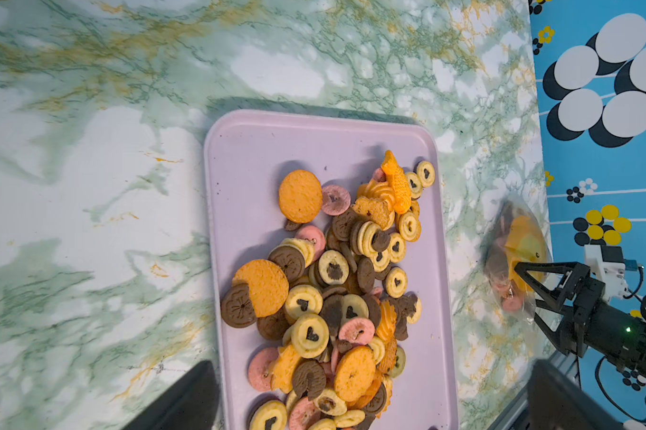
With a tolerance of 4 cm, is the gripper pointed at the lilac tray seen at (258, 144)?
No

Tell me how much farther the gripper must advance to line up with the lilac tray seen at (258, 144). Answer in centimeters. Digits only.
19.7

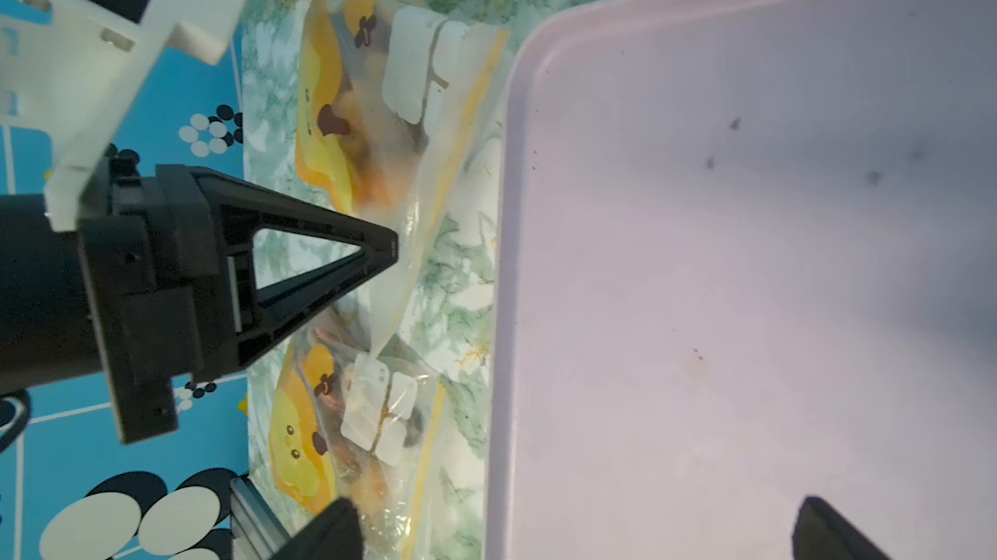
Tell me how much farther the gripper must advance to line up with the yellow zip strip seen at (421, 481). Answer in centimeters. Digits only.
13.7

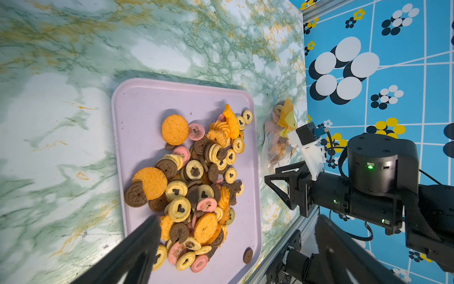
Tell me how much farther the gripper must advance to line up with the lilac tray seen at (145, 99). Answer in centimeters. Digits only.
15.7

